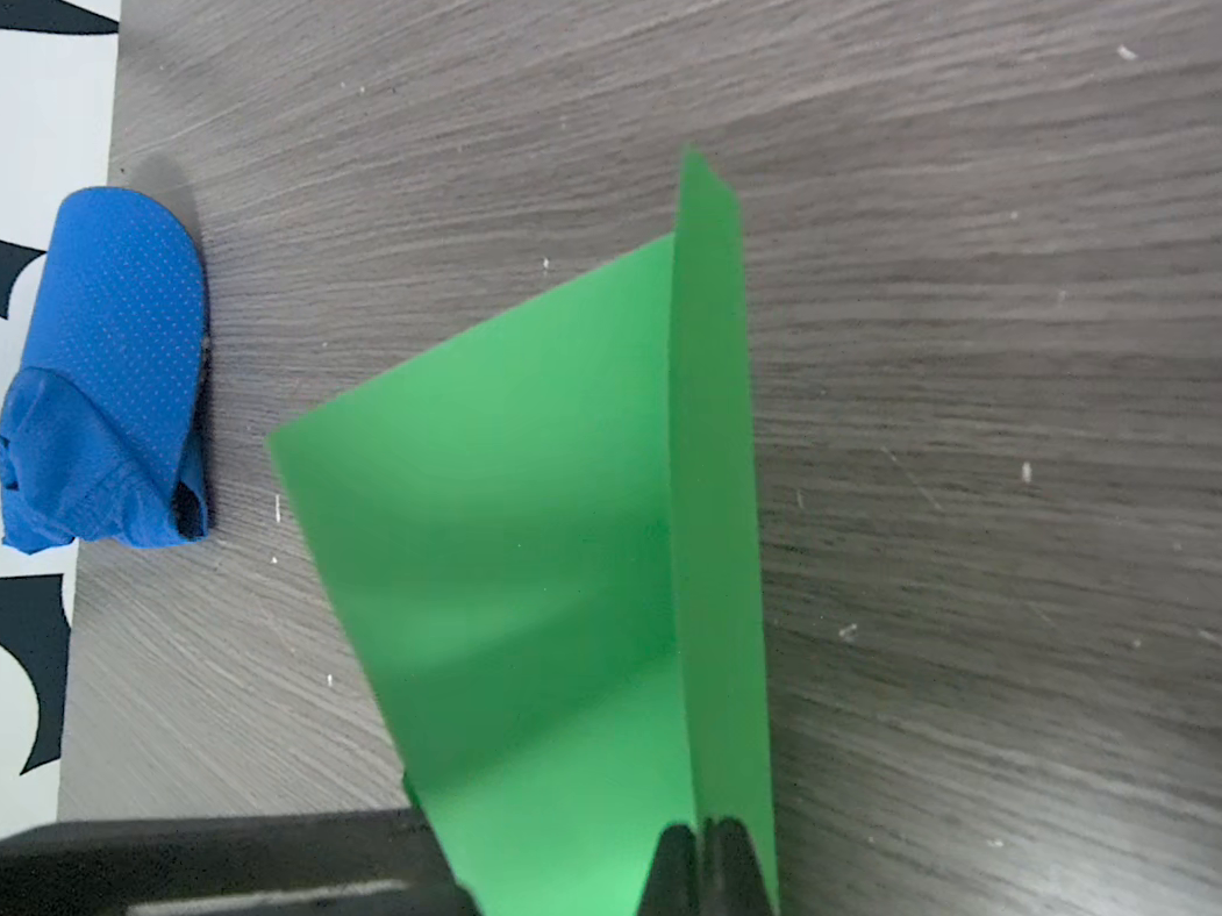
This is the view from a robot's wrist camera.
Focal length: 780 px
[request] Let me know the length of the blue cloth cap. Measure in millimetres. Roughly is fine.
[reply] 151 mm.
